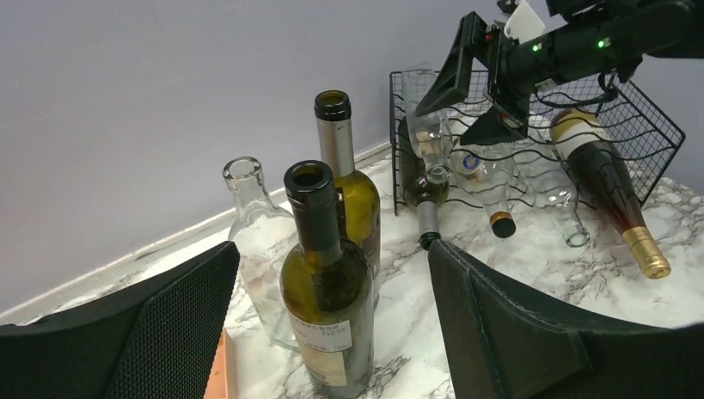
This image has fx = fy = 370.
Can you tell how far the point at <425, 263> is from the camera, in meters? It's about 0.523 m away.
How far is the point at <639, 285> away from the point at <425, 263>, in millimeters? Just about 276 mm.
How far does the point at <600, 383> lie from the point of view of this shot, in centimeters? It's roughly 5.5 cm from the lens.
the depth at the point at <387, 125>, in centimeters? Close to 72.3 cm.
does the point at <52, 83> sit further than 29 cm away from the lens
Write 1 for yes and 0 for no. 1
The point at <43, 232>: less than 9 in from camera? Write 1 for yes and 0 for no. 0
